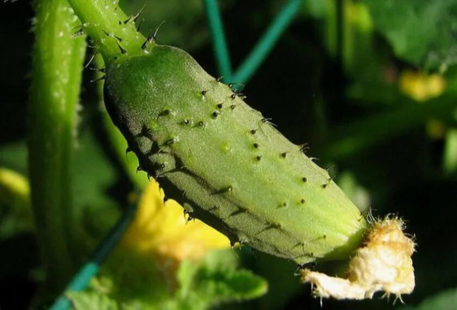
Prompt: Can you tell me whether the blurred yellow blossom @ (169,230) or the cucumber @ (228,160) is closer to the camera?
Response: The cucumber.

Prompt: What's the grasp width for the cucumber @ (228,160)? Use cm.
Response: About 2.8 cm.

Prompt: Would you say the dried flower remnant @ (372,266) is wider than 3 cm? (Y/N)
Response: N.

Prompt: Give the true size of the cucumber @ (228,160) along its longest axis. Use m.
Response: About 0.061 m.

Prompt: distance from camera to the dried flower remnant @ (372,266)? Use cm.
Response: About 25.9 cm.

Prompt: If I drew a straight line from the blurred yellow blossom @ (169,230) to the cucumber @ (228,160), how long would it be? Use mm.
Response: About 110 mm.

